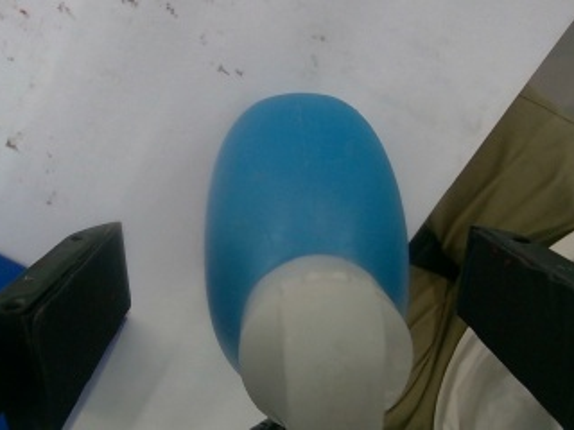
Can you see whether pixel x=205, y=314 or pixel x=304, y=282 is farther from the camera?
Answer:
Pixel x=205, y=314.
Determine the distance from pixel x=171, y=294 to pixel x=304, y=282. Give it in inches. A rough figure will do. Spell it out.
Answer:
Nine inches.
camera to pixel x=131, y=387 distance pls
Give it in inches. A rough figure will do. Spell it out.
Answer:
Twelve inches.
What is the depth value of pixel x=187, y=237, in inches? A rough figure will do. Spell it out.
Answer:
Ten inches.
